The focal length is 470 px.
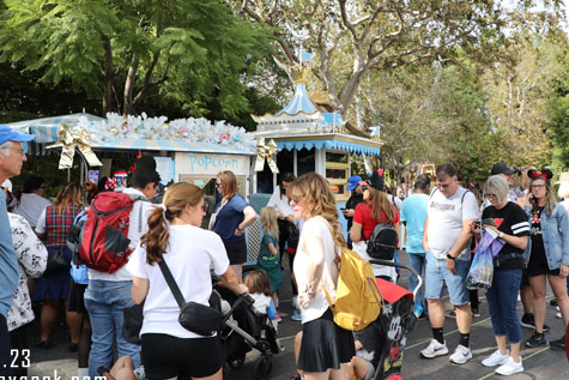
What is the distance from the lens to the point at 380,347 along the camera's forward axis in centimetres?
369

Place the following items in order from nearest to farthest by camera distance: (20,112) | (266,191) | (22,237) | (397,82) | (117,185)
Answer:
(22,237) → (117,185) → (266,191) → (20,112) → (397,82)

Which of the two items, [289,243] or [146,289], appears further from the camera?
[289,243]

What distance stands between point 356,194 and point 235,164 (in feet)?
9.35

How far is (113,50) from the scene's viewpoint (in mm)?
10910

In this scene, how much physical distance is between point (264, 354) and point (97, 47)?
6416 millimetres

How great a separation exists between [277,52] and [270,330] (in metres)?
15.1

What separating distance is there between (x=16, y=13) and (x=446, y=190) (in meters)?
8.03

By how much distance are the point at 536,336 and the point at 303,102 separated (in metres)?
7.60

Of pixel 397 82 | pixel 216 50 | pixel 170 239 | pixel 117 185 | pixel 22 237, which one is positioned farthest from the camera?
pixel 397 82

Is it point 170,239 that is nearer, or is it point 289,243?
point 170,239

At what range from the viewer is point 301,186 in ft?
10.0

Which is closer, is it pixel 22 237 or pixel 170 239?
pixel 170 239

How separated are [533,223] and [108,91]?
9.74 m

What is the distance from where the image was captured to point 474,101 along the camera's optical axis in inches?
1203

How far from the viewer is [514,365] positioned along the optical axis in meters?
4.58

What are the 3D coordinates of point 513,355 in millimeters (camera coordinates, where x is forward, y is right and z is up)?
(4639, 2277, -1643)

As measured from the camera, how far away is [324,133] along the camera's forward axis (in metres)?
10.8

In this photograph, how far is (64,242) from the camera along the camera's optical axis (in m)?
5.66

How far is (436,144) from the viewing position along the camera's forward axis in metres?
25.8

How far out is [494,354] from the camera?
4759mm

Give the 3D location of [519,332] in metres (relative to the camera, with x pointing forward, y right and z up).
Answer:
(4.60, 2.32, -1.41)

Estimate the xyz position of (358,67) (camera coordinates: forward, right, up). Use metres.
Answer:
(17.22, 2.77, 4.55)
